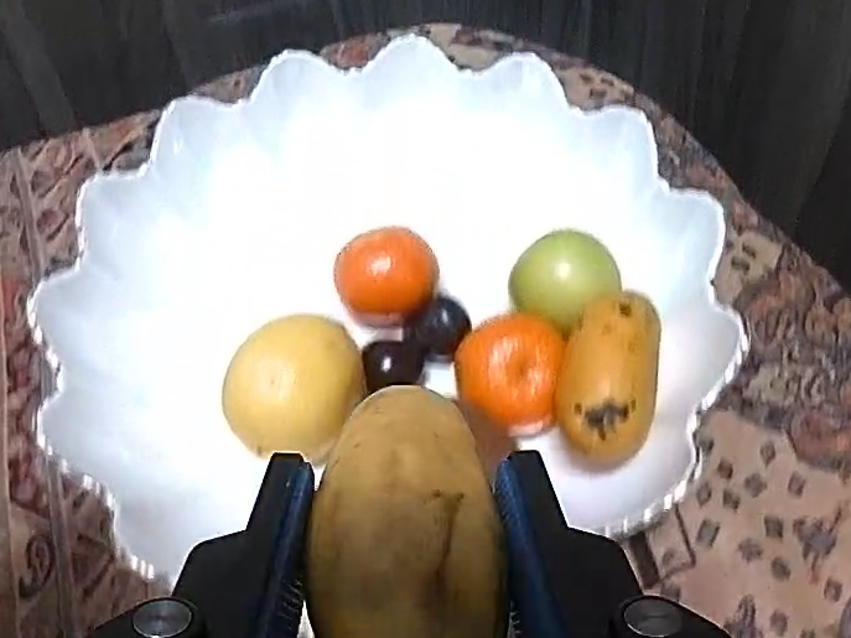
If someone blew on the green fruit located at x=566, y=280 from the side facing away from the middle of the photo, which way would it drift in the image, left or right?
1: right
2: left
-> 2: left
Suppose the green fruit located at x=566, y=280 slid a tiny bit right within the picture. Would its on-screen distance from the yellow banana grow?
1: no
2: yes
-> 2: yes
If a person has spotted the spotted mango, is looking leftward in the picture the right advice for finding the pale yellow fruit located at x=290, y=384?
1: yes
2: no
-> 1: yes
